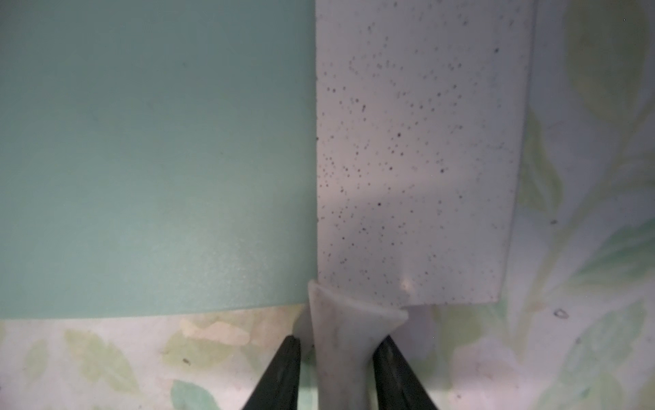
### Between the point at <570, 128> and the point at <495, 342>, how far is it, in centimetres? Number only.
8.0

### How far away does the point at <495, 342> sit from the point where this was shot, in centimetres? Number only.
9.5

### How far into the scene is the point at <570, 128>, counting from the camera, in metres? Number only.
0.080

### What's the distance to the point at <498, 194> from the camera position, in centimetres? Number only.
8.3

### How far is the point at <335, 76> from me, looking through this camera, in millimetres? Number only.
77

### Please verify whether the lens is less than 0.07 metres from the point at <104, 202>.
no

